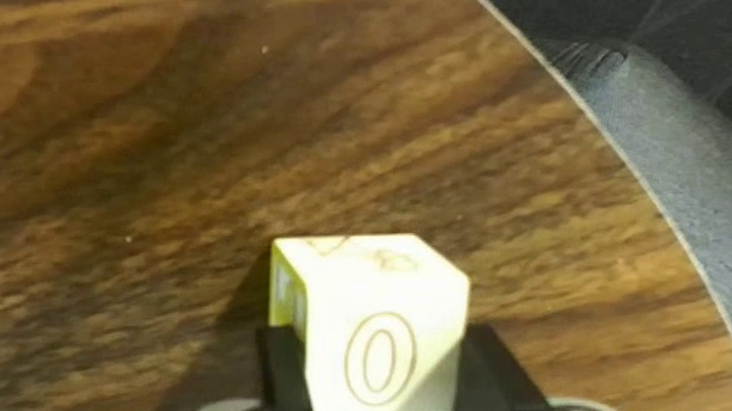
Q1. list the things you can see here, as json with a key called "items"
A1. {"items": ["pale block", "wood-grain tabletop", "dark gripper fingers", "grey fabric"]}

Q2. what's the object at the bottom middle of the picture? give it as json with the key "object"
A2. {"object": "pale block with a 0 on it"}

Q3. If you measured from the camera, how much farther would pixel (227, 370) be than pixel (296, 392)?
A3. 2.0 inches.

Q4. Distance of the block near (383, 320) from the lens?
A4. 6.2 inches.

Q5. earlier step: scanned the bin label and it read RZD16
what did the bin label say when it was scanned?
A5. the bin label read RZD16.

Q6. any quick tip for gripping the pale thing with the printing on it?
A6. grip it by two opposite sides

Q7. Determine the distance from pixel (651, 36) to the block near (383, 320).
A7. 56.1 inches.

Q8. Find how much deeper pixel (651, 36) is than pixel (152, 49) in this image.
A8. 52.2 inches.

